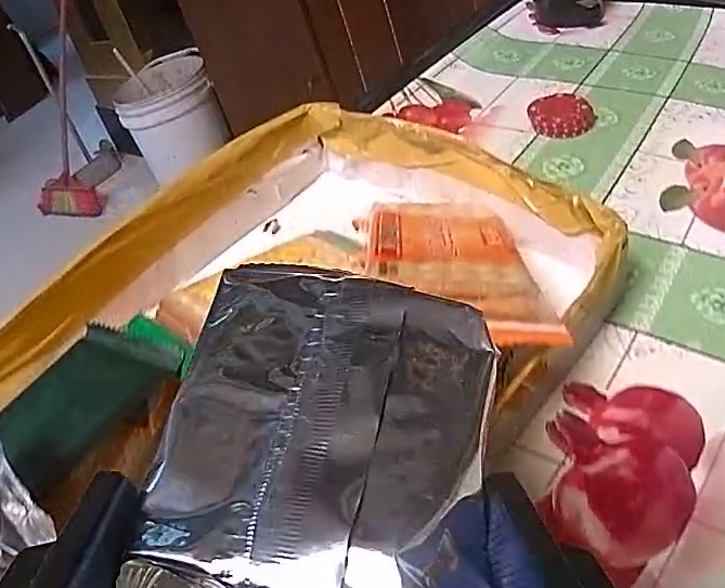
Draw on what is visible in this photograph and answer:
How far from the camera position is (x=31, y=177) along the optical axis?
2517mm

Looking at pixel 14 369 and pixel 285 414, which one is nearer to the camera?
pixel 285 414

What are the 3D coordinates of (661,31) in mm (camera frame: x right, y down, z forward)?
(229, -197, 441)

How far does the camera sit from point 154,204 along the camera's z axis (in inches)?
11.77

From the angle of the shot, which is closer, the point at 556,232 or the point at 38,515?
the point at 38,515

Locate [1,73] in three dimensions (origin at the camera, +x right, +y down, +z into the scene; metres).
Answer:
(-1.961, -1.243, 3.152)

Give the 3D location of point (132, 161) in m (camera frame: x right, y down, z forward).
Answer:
(-0.825, -0.484, 2.287)

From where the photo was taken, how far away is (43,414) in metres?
0.215

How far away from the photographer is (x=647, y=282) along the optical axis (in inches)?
10.56

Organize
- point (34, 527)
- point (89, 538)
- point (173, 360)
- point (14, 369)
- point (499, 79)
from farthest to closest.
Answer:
1. point (499, 79)
2. point (14, 369)
3. point (173, 360)
4. point (34, 527)
5. point (89, 538)

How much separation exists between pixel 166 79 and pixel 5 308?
0.849m

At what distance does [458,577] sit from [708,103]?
365mm

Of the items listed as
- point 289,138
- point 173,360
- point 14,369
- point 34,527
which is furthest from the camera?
point 289,138

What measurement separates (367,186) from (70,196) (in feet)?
6.604

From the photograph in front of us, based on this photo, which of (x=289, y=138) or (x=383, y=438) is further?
(x=289, y=138)

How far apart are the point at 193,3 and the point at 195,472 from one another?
1639 millimetres

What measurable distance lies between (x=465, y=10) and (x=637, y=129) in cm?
108.2

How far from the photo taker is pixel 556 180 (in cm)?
33.6

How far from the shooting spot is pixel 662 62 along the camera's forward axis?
405mm

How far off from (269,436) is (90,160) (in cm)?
241.9

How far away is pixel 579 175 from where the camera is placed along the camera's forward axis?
33.3 cm

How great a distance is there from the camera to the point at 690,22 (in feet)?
1.451

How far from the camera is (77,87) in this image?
2.382 metres
